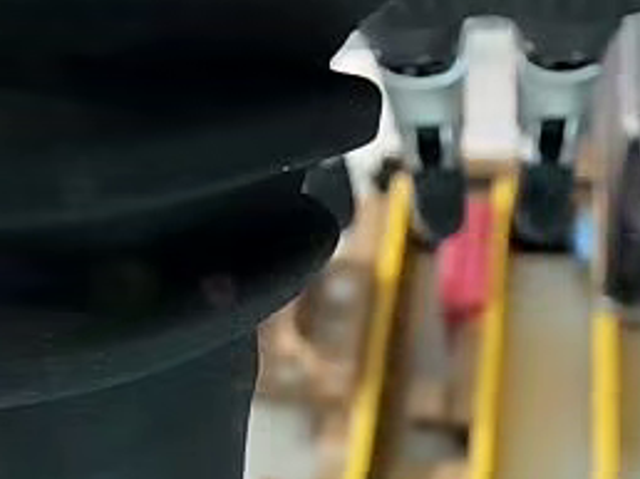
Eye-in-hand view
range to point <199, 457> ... 3.9 inches
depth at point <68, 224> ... 2.7 inches
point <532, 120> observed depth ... 5.7 inches
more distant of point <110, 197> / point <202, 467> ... Point <202, 467>
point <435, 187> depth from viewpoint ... 5.9 inches
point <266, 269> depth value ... 3.2 inches
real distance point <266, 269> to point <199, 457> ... 1.2 inches
